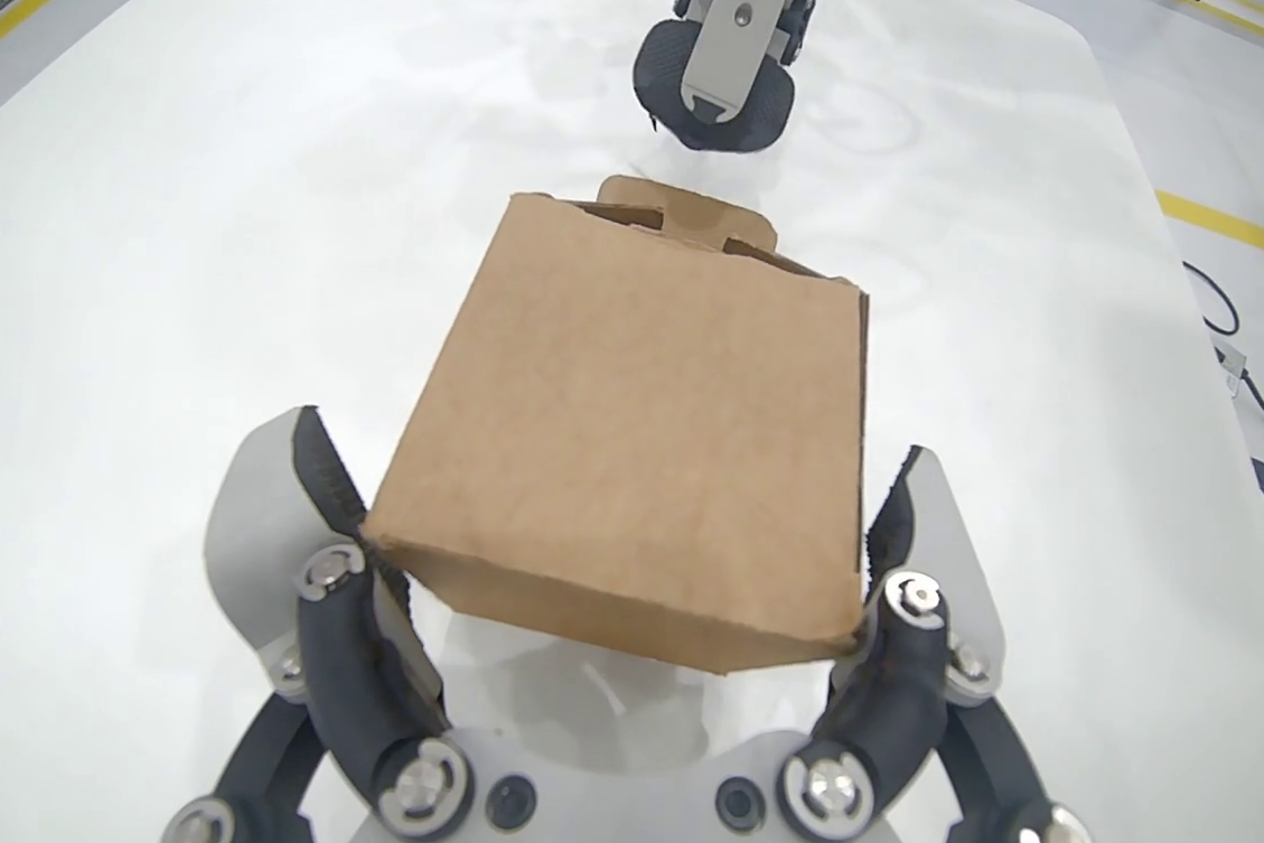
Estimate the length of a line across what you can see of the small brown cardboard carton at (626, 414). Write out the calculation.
Physical size ≈ 8.0 cm
Endpoints: (433, 368), (863, 471)
Size in the image = √((863 − 433)² + (471 − 368)²) = 442 px
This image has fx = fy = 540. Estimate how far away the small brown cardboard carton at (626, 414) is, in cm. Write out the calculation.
Depth = focal length × physical size / size in the image = 540 × 8.0 / 442 = 9.8 cm
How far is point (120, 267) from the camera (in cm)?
18.3
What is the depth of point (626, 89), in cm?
26.8
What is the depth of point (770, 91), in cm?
17.9
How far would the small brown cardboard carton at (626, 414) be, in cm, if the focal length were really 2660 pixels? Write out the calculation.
Depth = focal length × physical size / size in the image = 2660 × 8.0 / 442 = 48.1 cm
